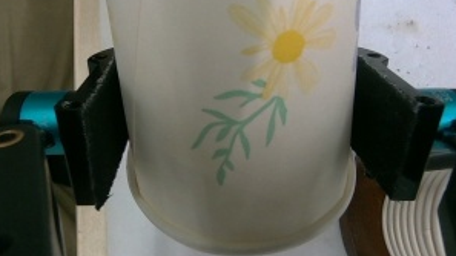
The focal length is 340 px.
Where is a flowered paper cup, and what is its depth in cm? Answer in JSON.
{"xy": [231, 71], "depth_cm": 7.2}
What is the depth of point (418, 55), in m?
0.225
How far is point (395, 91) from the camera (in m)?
0.079
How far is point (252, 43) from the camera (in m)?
0.070
